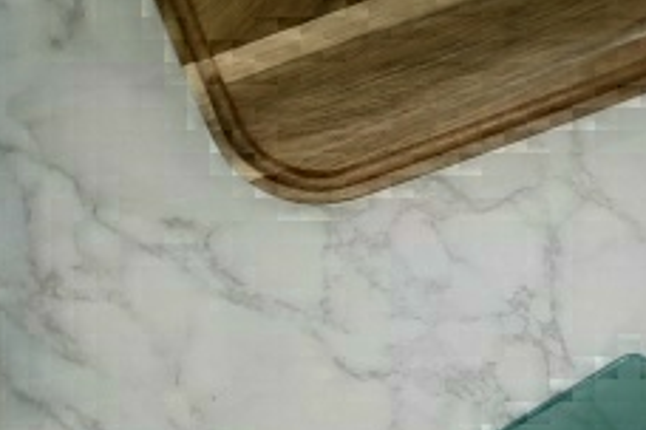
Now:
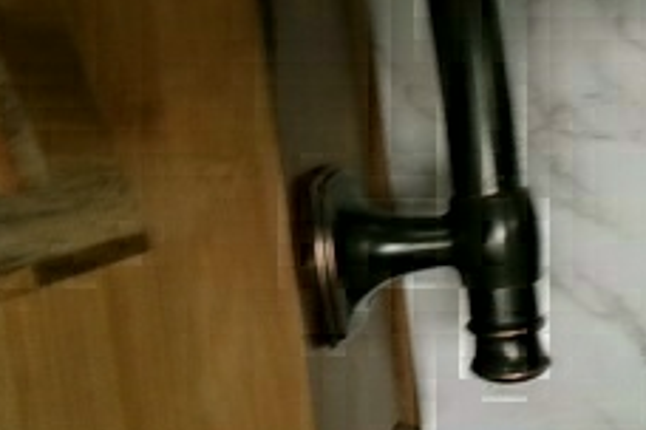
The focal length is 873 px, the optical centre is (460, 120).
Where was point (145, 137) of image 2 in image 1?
out of view
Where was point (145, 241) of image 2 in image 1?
out of view
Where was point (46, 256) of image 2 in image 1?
out of view
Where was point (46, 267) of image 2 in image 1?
out of view
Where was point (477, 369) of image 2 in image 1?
out of view
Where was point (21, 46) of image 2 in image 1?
out of view
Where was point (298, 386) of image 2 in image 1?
out of view
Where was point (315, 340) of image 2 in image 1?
out of view
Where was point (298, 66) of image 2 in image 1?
out of view
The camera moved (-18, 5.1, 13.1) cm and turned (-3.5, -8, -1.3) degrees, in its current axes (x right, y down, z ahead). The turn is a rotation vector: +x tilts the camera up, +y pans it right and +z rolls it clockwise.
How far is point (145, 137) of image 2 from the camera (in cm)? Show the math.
Match in image 1: out of view, so can't triangulate
Depth by eye ≈ 22.0 cm
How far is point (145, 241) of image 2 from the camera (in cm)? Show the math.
Match in image 1: out of view, so can't triangulate
Depth by eye ≈ 22.1 cm
